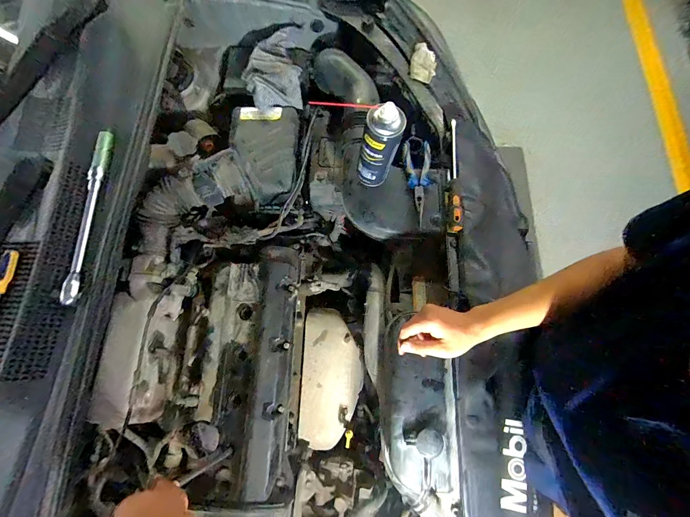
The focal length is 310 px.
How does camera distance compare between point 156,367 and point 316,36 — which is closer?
point 156,367

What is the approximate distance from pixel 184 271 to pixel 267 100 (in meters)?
0.45

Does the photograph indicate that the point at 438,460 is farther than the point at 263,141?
No

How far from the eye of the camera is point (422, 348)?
496 mm

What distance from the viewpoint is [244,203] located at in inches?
28.98

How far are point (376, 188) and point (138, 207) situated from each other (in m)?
0.50

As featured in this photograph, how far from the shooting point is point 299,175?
72.3 centimetres

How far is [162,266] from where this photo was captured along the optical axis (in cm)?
67.4

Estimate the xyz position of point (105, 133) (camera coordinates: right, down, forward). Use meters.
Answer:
(-0.413, -0.215, 0.529)

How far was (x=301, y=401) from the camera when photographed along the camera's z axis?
0.70 m

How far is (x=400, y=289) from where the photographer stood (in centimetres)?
66.5

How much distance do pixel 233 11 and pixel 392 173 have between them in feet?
1.82

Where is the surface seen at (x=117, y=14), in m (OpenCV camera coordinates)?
(-0.517, -0.556, 0.699)

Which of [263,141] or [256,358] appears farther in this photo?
[263,141]

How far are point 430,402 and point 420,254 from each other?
29.6 cm

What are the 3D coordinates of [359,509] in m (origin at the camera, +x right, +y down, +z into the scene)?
(0.030, 0.515, 0.630)

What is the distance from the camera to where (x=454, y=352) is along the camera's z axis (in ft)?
1.60

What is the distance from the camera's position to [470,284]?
609 millimetres

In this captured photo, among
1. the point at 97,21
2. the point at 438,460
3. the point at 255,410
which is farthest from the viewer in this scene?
the point at 97,21

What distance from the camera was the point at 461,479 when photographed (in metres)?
0.50

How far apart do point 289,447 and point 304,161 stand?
651 mm

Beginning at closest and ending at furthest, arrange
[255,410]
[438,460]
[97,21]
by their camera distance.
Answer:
[438,460]
[255,410]
[97,21]

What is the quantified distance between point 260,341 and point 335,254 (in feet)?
1.00
